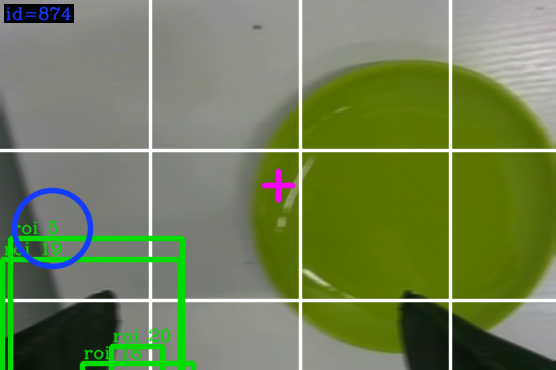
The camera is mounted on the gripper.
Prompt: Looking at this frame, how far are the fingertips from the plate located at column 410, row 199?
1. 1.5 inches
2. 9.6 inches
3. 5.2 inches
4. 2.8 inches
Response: 3

